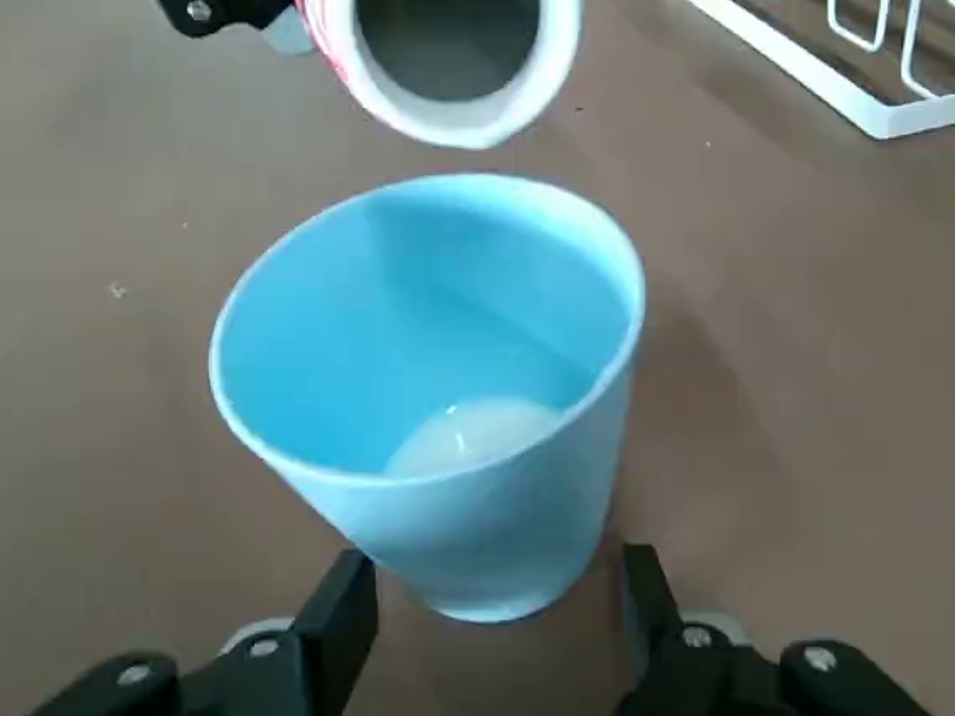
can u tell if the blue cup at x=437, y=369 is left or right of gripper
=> Left.
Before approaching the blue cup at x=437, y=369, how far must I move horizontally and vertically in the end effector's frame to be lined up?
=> Move 1.7 cm to the left and 4.6 cm up.
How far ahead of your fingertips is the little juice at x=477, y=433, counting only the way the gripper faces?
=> Still 1.8 cm.
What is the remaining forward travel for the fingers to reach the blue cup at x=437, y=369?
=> About 1.5 cm along the axis.
